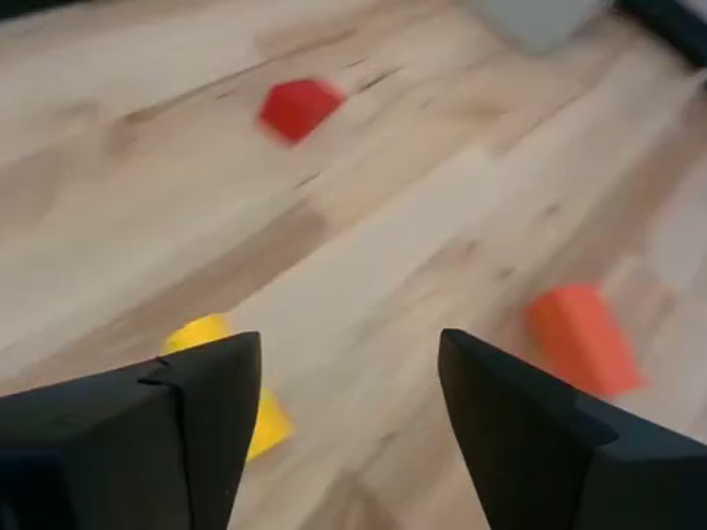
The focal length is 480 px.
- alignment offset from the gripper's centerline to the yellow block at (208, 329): left by 2.1 in and down by 1.5 in
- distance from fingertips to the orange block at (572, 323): 7.8 in
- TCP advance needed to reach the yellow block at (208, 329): 3.4 in
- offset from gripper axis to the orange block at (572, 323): right by 5.2 in and down by 2.3 in
